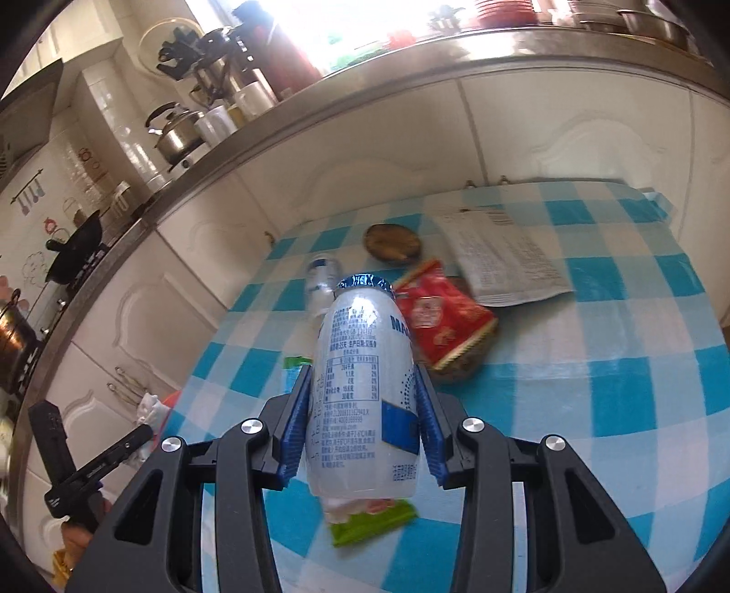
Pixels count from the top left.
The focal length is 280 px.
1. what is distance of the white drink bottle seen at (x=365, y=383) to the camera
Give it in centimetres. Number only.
9.1
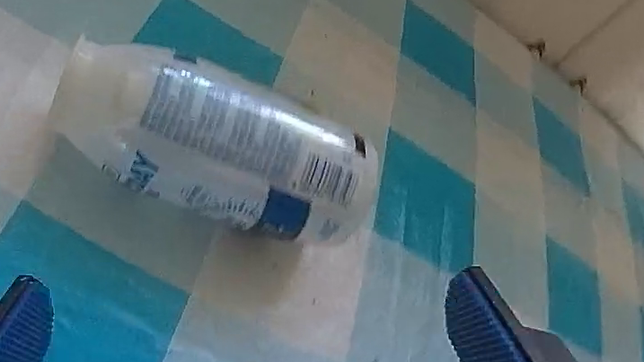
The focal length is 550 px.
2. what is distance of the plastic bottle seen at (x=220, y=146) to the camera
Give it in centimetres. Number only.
14.2
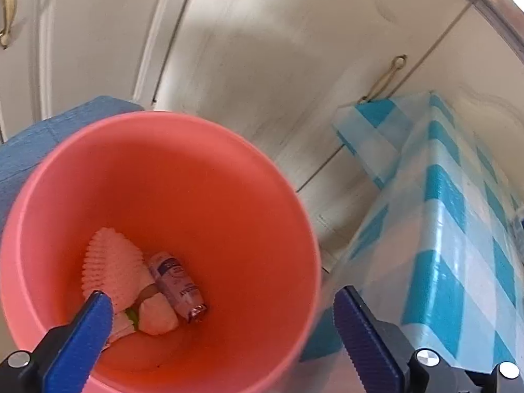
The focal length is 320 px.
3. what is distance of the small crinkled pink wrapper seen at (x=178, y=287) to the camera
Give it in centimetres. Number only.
38.0
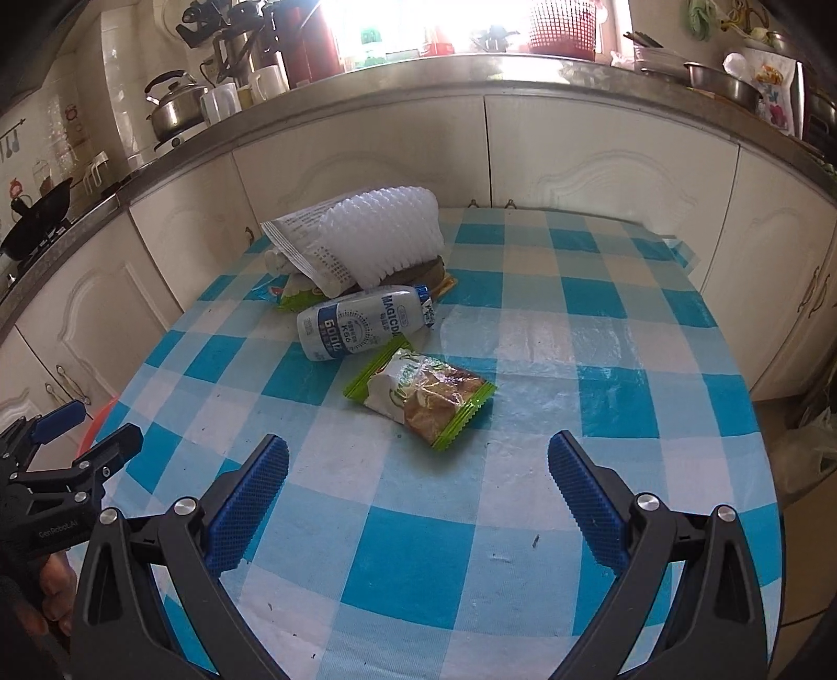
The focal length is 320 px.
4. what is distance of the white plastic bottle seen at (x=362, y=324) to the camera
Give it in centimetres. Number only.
21.2
